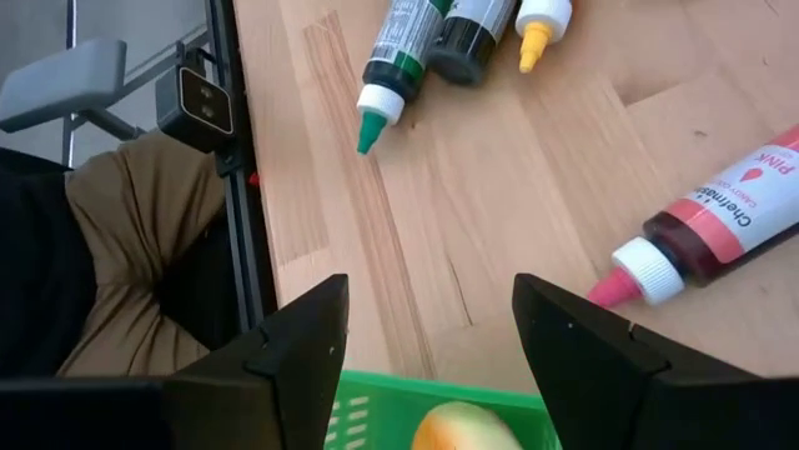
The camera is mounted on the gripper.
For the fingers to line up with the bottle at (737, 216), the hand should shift 11.6 cm to the right.
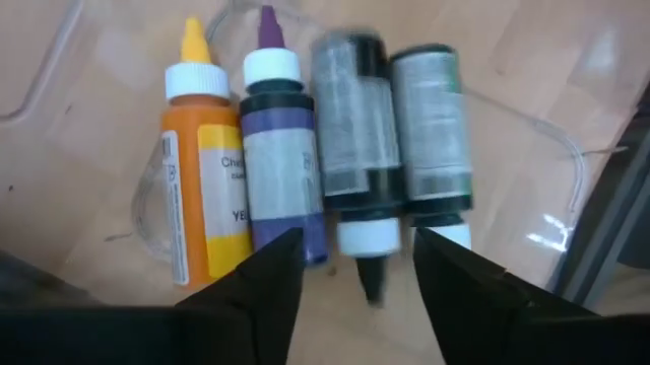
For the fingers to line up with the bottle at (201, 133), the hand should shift 6.3 cm to the left.
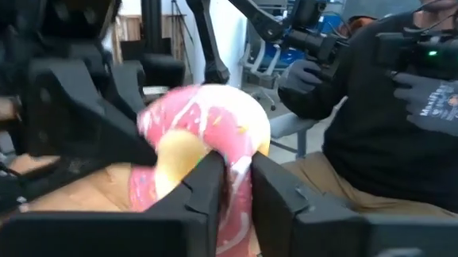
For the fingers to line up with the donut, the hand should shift 1.1 cm to the left.
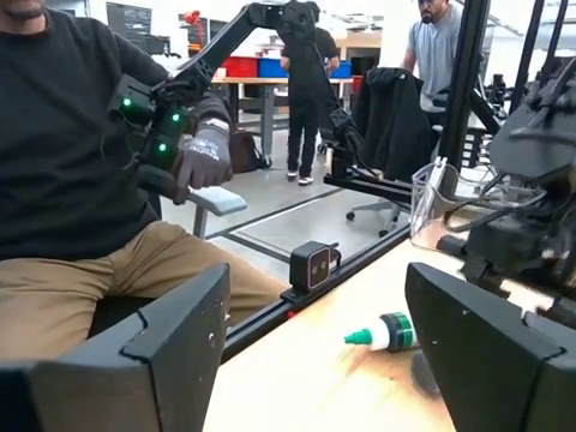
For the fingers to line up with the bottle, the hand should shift 8.1 cm to the right.
